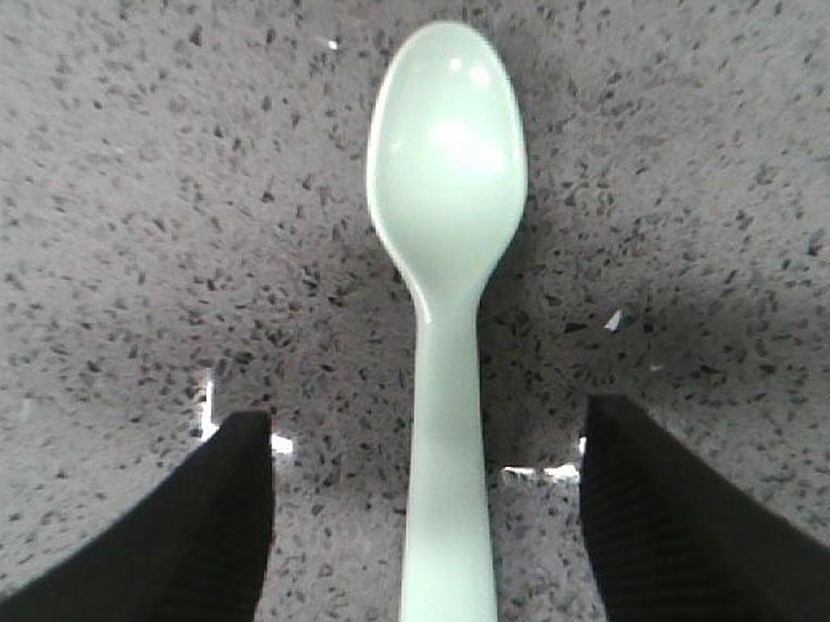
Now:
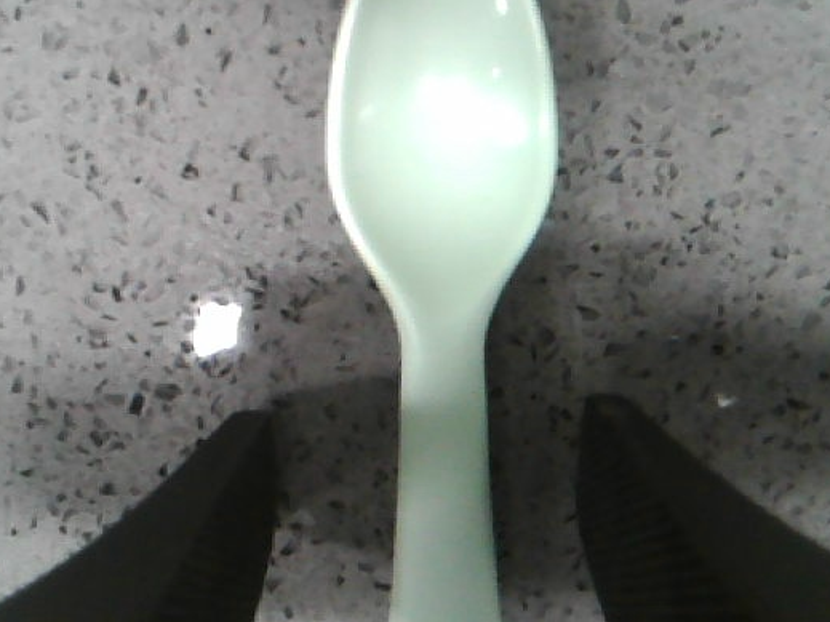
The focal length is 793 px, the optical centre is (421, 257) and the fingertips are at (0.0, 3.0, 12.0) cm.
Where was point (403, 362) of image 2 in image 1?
[418, 332]
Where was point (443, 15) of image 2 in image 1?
[447, 90]
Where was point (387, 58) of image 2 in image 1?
[409, 118]
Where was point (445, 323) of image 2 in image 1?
[448, 303]
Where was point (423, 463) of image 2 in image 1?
[430, 419]
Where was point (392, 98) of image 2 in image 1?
[412, 145]
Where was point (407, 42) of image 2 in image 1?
[422, 107]
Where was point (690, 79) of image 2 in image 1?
[620, 134]
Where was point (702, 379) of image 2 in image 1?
[638, 351]
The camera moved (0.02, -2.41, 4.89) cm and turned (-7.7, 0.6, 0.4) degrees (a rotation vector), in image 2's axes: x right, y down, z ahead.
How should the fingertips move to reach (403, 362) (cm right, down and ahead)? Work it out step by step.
In image 1: (418, 332)
Lens distortion: small
Without the rotation = (418, 332) rotated by (7.7, -0.6, -0.4) degrees = (410, 225)
Disparity in y = 225 - 362 = -137 px
Pixels from centre = 225 - 257 = -32 px
Depth = (focal length * move down - pixels from centre * move ahead) / disparity = (793 * (-2.41) - (-32) * 4.89) / (-137) = (-1911.13 - (-156.48)) / (-137) = -1754.65 / (-137) = 12.8 cm
Right of the camera = (x - centre x) * depth / focal length = (403 - 421) * 12.8 / 793 = -0.3 cm
Down from the camera = (y - centre y) * depth / focal length = (362 - 257) * 12.8 / 793 = 1.7 cm
Offset = (right, down, depth) - fingertips = (-0.3, 1.7, 12.8) - (0.0, 3.0, 12.0) = (-0.3, -1.3, 0.8) cm
Would the fingertips close on that exact spot? maybe
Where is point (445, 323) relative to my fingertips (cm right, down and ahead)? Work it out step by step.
In image 1: (448, 303)
Lens distortion: small
Without the rotation = (448, 303) rotated by (7.7, -0.6, -0.4) degrees = (440, 196)
Disparity in y = 196 - 323 = -127 px
Pixels from centre = 196 - 257 = -61 px
Depth = (focal length * move down - pixels from centre * move ahead) / disparity = (793 * (-2.41) - (-61) * 4.89) / (-127) = (-1911.13 - (-298.29)) / (-127) = -1612.84 / (-127) = 12.7 cm
Right of the camera = (x - centre x) * depth / focal length = (445 - 421) * 12.7 / 793 = 0.4 cm
Down from the camera = (y - centre y) * depth / focal length = (323 - 257) * 12.7 / 793 = 1.1 cm
Offset = (right, down, depth) - fingertips = (0.4, 1.1, 12.7) - (0.0, 3.0, 12.0) = (0.4, -1.9, 0.7) cm
Would the fingertips close on that exact spot? maybe
